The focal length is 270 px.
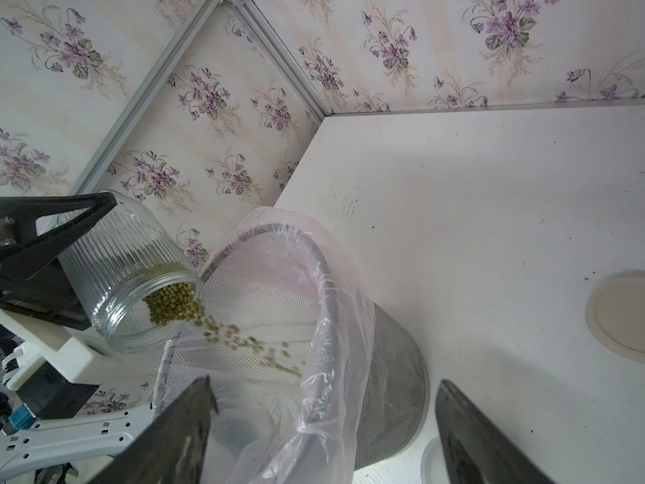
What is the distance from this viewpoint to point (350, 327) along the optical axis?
19.7cm

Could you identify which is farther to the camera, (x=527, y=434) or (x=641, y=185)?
(x=641, y=185)

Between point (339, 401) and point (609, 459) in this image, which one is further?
point (609, 459)

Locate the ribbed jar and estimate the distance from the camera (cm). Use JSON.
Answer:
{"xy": [123, 268], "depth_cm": 21.1}

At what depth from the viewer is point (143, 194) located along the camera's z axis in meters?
0.64

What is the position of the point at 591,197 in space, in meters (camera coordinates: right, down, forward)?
(0.354, -0.054, 0.359)

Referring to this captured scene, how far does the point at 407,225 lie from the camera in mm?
507

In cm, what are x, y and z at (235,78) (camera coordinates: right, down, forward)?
(-22.4, -39.3, 69.3)

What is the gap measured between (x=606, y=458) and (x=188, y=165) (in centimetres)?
83.2

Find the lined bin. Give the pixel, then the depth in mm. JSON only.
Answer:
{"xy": [392, 378], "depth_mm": 304}

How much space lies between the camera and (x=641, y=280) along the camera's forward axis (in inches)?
11.78

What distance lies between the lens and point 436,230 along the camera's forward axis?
468 millimetres

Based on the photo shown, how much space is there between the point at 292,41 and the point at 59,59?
486mm

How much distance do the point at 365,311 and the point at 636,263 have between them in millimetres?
330

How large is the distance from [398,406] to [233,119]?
0.71 m

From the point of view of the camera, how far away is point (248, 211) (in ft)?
2.71

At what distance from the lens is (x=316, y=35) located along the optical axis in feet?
2.09

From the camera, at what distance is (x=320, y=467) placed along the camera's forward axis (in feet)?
0.53

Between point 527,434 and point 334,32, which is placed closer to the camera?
point 527,434
